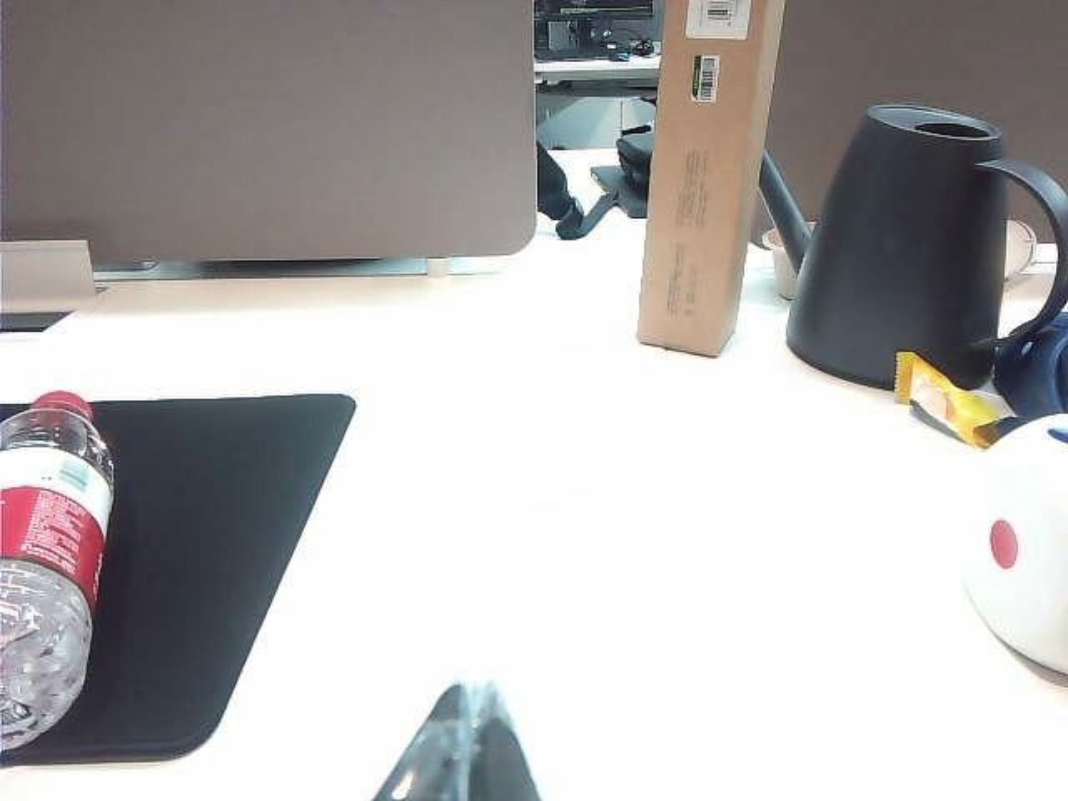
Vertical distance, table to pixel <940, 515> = 0.0 cm
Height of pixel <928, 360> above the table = 2.5 cm
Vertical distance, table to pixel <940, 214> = 11.8 cm
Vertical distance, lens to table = 23.8 cm
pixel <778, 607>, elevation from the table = 0.0 cm
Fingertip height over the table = 16.2 cm
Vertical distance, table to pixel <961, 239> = 10.3 cm
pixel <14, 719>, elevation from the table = 2.0 cm
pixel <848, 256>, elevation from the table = 8.3 cm
